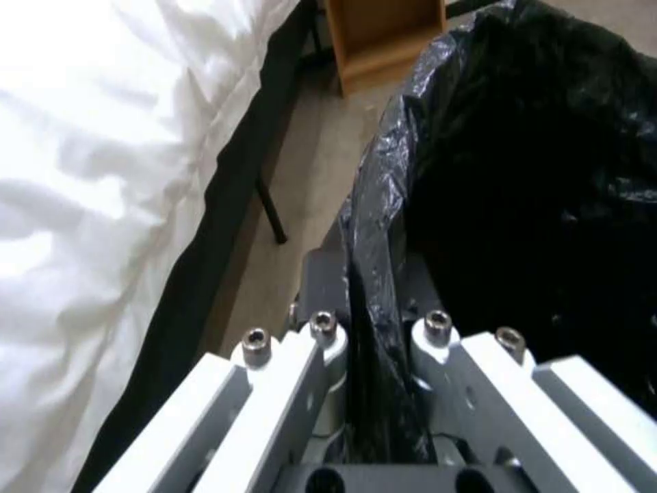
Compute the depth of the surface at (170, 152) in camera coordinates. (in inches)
15.3 in
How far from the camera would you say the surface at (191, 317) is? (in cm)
47.6 cm
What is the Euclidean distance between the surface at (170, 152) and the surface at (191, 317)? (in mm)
181 mm
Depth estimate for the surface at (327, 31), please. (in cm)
157.9 cm
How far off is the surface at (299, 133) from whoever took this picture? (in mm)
1278 mm
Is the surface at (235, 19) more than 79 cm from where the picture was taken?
nope
